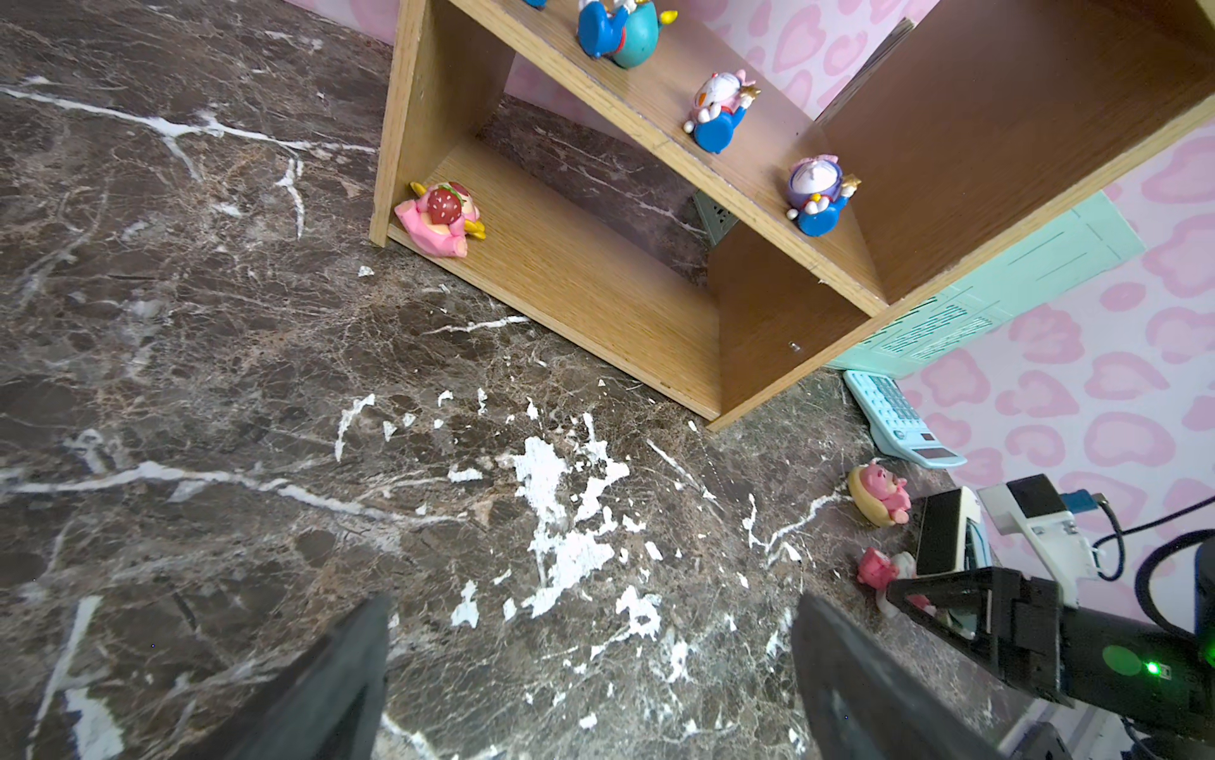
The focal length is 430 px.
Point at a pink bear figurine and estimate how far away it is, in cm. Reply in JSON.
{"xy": [883, 502], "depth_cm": 43.9}
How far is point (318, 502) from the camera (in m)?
0.22
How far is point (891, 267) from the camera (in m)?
0.28
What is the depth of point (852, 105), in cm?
39.5
